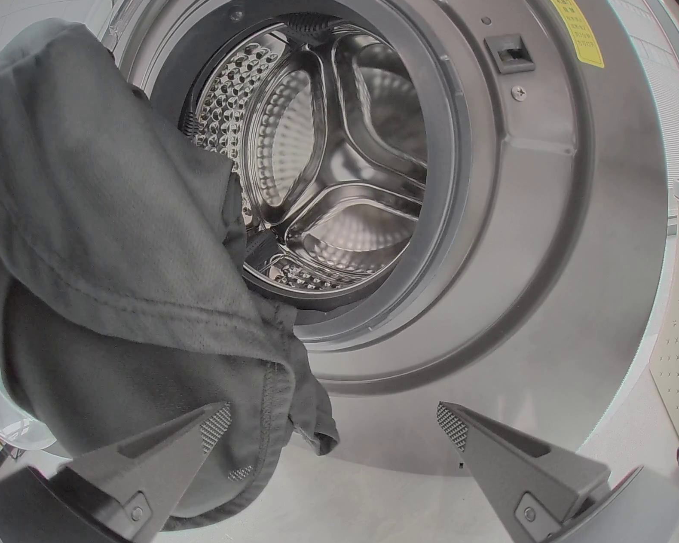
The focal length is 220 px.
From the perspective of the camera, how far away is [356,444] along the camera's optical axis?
272 mm

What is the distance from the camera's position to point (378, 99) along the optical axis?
13.31 inches

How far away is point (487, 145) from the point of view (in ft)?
0.312

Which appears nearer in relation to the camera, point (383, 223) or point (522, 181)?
point (522, 181)

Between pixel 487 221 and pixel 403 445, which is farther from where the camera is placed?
pixel 403 445

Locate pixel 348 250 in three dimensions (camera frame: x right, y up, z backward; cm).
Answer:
(1.9, 4.5, -47.5)

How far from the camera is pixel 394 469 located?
28.3 cm

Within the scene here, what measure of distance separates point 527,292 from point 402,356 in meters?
0.104

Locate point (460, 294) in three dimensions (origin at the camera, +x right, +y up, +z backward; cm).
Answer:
(7.8, -1.3, -13.3)

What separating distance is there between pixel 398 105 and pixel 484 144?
1.077ft

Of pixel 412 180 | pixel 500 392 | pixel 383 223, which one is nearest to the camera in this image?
pixel 500 392

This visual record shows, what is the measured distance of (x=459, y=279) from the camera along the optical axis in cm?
13.0

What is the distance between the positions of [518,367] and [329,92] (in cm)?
48.1

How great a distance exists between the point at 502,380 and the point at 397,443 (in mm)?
171

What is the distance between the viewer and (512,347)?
0.128 m

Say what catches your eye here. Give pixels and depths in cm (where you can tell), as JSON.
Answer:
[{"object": "drum", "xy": [327, 160], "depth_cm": 40.0}, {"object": "garment", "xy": [114, 247]}]

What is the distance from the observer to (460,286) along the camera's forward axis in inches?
5.19

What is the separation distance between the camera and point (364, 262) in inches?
18.45
